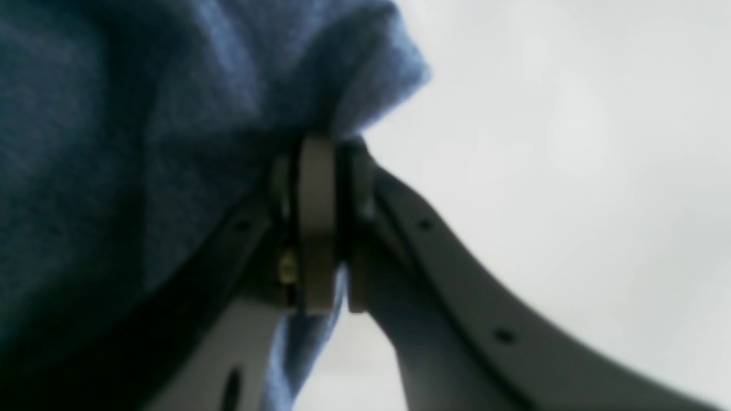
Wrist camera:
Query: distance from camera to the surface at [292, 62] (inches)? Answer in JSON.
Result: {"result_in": 4.2}
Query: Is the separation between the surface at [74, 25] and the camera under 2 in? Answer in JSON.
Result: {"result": false}
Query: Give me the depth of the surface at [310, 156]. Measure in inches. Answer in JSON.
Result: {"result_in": 3.8}
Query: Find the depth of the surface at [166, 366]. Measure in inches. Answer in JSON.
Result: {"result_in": 2.1}
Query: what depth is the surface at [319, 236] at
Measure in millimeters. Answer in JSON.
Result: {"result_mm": 94}
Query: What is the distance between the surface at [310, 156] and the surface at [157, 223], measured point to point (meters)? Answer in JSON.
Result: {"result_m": 0.049}
